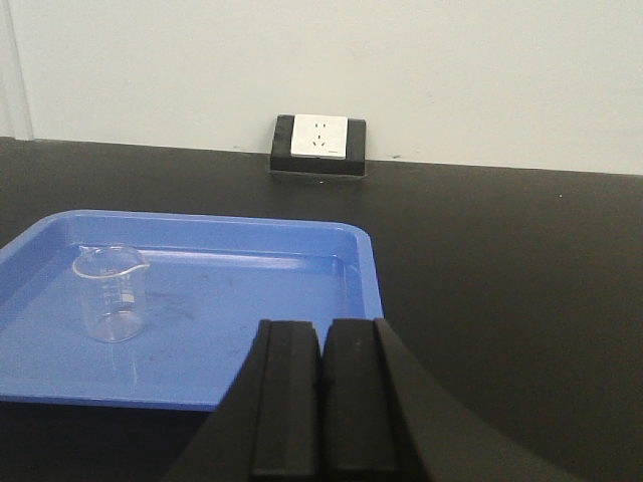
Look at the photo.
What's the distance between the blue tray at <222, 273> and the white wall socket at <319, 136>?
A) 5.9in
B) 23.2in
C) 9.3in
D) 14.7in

D

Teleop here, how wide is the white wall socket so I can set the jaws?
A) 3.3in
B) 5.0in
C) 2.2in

A

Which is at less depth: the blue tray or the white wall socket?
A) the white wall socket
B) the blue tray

B

